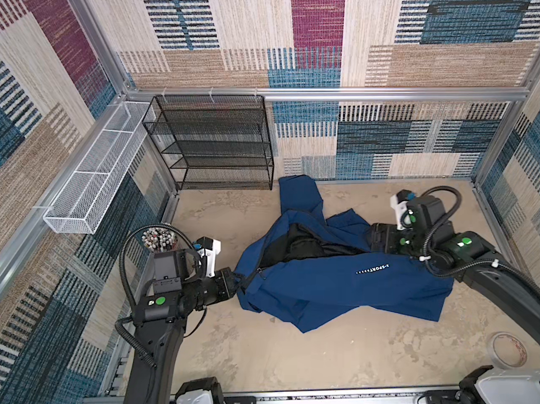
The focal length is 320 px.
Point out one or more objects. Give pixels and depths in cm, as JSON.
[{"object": "white wire mesh basket", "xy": [79, 208], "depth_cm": 71.3}, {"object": "black wire mesh shelf", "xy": [207, 142], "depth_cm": 111.9}]
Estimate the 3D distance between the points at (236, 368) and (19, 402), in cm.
42.1
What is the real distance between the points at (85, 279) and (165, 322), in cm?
43.0
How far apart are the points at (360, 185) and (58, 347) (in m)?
1.00
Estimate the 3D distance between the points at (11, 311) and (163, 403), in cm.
39.7
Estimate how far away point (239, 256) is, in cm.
83.0
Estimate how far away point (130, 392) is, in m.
0.44
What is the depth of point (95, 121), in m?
0.84
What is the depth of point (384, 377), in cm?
79.8
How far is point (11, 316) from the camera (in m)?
0.60
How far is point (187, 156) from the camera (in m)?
1.14
